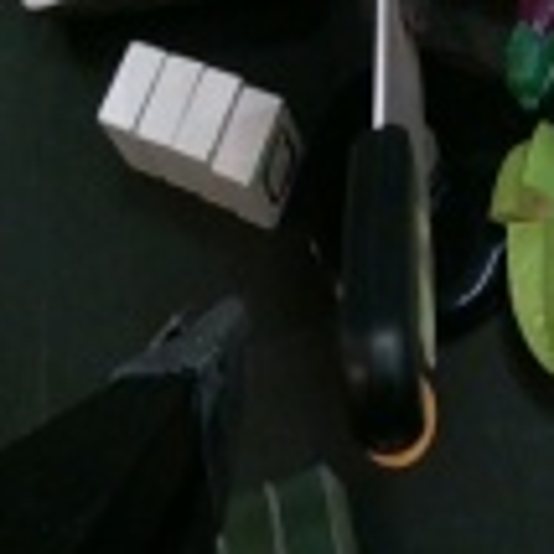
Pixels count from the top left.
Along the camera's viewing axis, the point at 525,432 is 33.9 centimeters out.
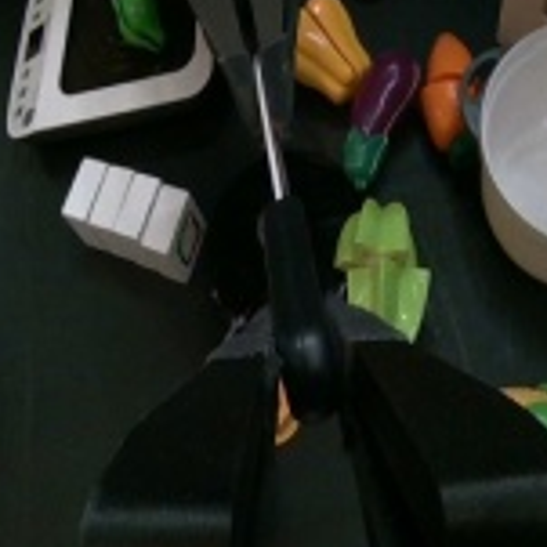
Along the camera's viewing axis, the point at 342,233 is 37.2 centimeters out.
